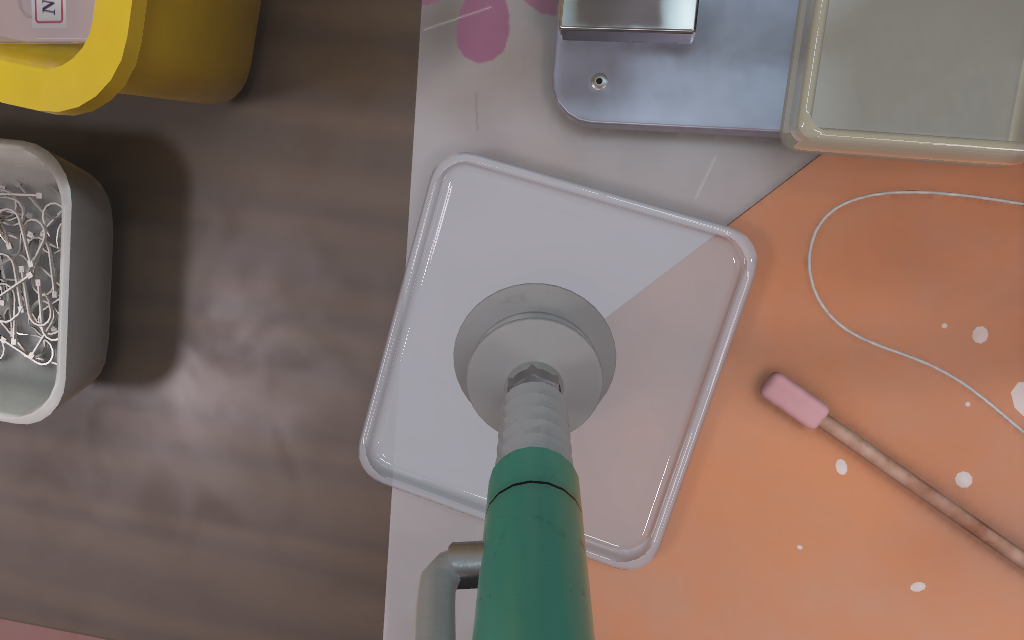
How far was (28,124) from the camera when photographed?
220mm

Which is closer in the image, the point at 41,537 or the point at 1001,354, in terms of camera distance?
the point at 1001,354

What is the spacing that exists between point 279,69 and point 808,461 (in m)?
0.191

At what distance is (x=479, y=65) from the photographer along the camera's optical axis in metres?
0.193

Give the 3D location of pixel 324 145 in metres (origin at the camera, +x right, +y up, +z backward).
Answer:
(-0.056, 0.052, -0.203)

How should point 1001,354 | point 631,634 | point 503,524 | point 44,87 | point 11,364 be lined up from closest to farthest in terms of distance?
point 503,524
point 44,87
point 1001,354
point 631,634
point 11,364

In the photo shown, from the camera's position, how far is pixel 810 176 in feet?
0.590

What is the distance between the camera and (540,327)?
16.8cm

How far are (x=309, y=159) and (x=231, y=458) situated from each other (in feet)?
0.325

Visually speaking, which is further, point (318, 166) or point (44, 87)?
point (318, 166)

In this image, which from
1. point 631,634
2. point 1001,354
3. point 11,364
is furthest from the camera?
point 11,364

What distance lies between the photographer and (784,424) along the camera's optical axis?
7.38 inches

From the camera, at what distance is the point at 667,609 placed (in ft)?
0.651

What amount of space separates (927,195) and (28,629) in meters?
1.475

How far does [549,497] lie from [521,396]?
0.127 ft

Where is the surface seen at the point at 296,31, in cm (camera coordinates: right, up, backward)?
(-6.4, 8.6, -20.1)

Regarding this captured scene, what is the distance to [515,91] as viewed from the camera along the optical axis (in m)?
0.192

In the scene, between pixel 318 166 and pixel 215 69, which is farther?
pixel 318 166

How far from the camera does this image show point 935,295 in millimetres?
177

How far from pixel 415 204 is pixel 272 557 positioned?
12.4cm

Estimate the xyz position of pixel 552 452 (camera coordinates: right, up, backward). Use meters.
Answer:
(0.008, -0.025, -0.130)

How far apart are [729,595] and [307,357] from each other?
144mm

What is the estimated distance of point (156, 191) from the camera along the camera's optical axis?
0.703 feet
